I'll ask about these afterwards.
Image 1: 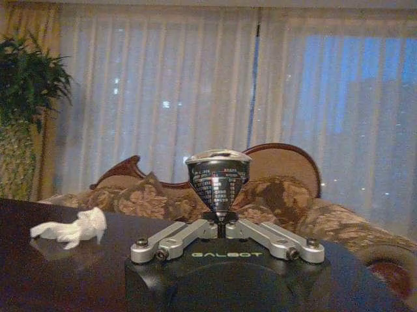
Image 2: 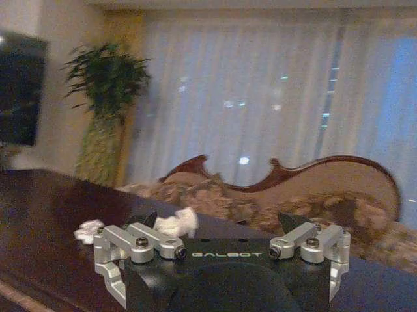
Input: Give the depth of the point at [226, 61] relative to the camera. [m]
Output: 2.67
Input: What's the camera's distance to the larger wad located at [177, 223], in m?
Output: 0.52
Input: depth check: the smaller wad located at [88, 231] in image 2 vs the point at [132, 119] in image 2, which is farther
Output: point at [132, 119] in image 2
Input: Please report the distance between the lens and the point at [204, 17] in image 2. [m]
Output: 2.75
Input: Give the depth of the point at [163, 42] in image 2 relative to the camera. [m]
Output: 2.92
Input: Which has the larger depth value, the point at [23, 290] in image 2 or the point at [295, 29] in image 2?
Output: point at [295, 29] in image 2
